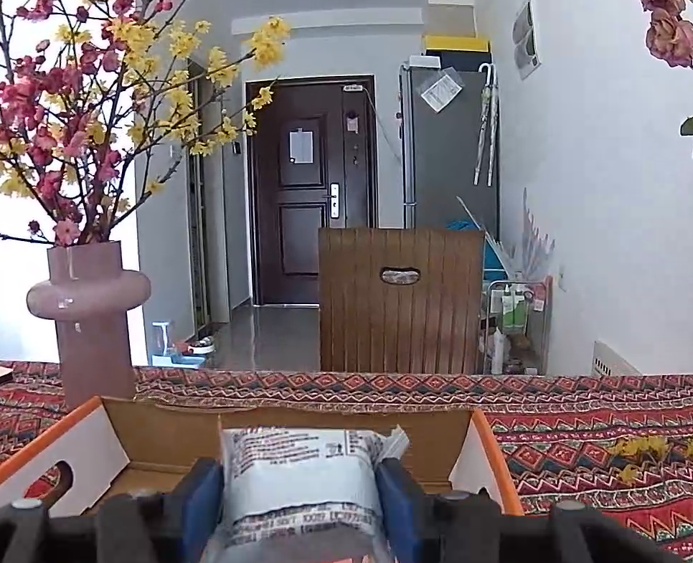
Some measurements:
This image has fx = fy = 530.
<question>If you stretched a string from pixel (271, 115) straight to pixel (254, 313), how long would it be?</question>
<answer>about 1.80m</answer>
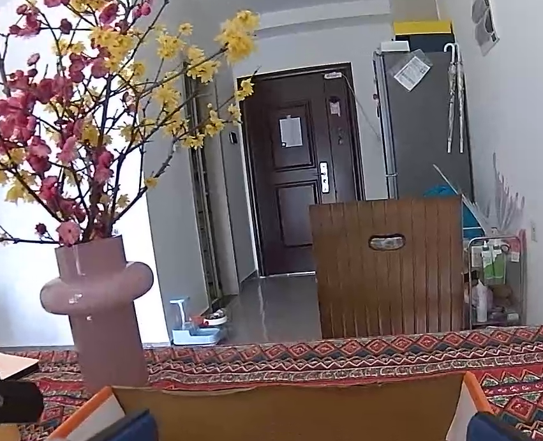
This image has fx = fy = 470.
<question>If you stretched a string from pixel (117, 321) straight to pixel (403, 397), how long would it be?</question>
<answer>about 0.35m</answer>
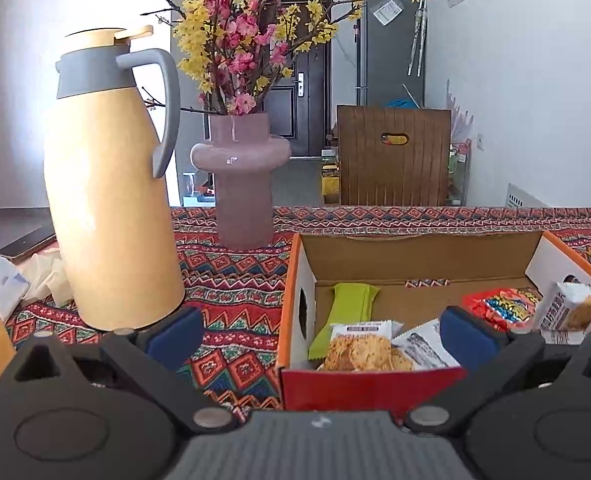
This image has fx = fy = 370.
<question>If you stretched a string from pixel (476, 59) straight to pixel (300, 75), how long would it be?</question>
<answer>about 3.10m</answer>
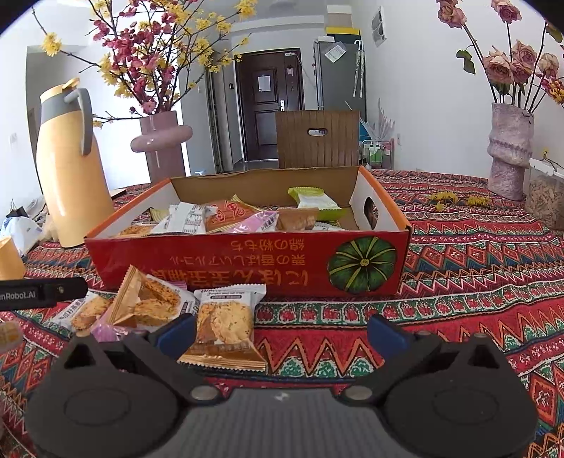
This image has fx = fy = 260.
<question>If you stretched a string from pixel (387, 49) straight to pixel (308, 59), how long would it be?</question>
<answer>about 2.51m</answer>
